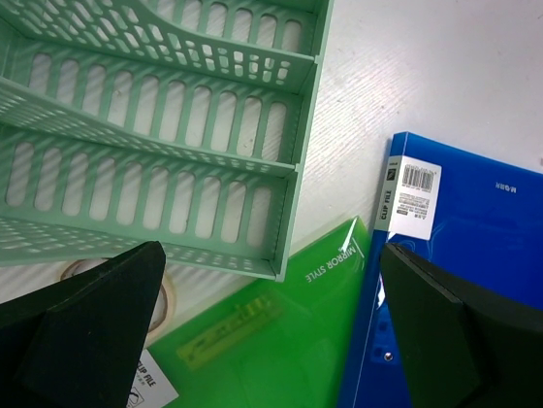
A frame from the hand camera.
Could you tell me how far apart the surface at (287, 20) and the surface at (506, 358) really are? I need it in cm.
about 35.3 centimeters

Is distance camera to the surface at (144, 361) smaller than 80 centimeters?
yes

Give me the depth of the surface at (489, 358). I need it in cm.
about 7.0 centimeters

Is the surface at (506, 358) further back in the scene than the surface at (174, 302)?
no

